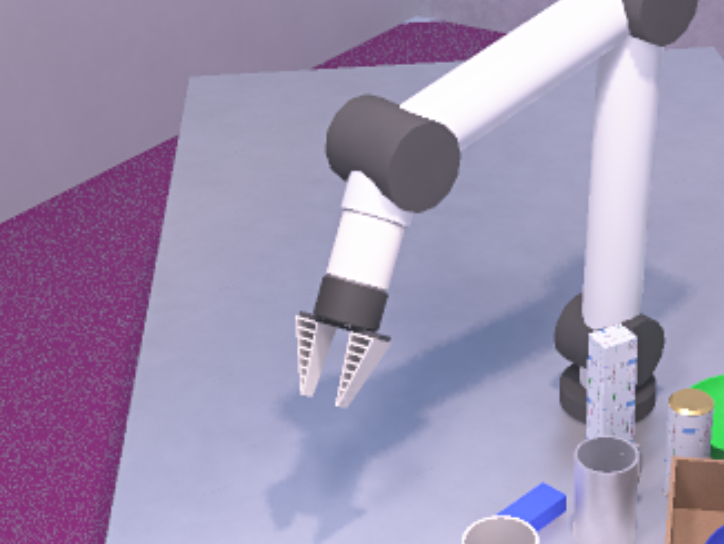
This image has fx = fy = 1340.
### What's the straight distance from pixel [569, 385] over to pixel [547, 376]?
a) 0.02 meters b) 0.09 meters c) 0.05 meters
b

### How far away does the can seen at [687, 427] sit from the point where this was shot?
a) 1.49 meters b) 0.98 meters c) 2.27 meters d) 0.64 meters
a

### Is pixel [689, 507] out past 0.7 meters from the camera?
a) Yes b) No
a

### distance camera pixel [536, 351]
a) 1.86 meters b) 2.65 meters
a

